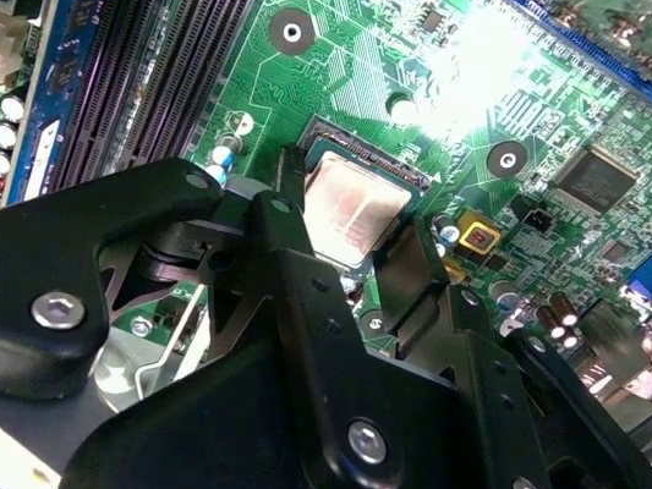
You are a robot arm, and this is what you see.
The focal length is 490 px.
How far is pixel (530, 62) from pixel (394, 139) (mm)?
42
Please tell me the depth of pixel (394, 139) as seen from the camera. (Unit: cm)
14.5
